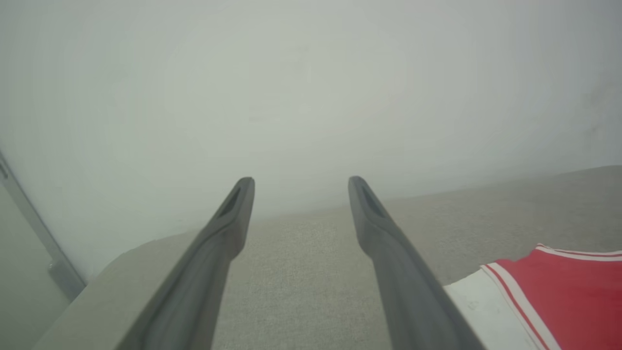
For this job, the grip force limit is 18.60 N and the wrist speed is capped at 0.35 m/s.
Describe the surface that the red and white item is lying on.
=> It is lying on a plain greyish surface that looks like fabric.
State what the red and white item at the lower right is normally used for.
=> Wearing as clothing
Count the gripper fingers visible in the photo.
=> Two
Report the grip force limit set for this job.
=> The grip force limit is 18.60 N.
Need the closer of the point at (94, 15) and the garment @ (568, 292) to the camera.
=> garment @ (568, 292)
